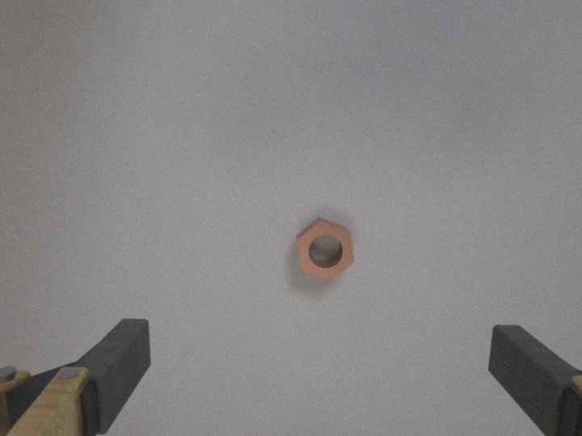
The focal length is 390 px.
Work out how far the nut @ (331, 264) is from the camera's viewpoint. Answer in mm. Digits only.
239
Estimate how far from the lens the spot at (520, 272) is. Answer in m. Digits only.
0.252
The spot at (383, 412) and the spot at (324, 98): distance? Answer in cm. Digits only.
21.3
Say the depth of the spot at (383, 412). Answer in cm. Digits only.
26.7
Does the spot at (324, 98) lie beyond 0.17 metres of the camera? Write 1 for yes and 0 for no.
1
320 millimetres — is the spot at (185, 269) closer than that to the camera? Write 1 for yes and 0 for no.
1
